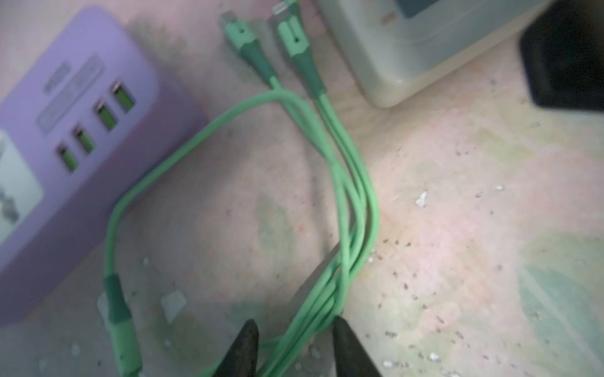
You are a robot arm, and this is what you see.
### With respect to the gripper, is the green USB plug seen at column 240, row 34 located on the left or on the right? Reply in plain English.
To line up with the green USB plug seen at column 240, row 34, the gripper must shift left.

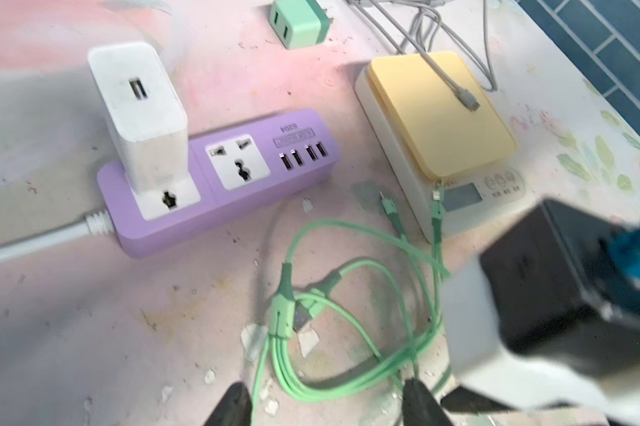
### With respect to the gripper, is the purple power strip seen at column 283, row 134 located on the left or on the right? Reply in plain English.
To line up with the purple power strip seen at column 283, row 134, the gripper must shift left.

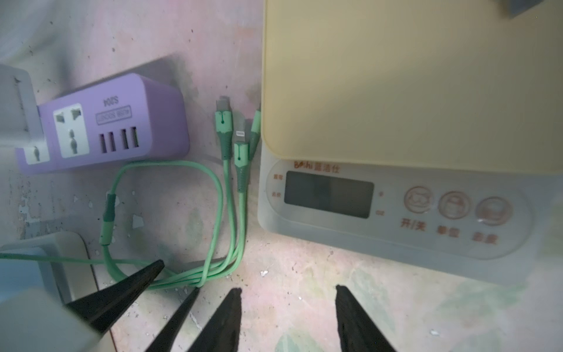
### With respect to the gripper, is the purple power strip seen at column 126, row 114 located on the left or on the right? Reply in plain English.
To line up with the purple power strip seen at column 126, row 114, the gripper must shift left.

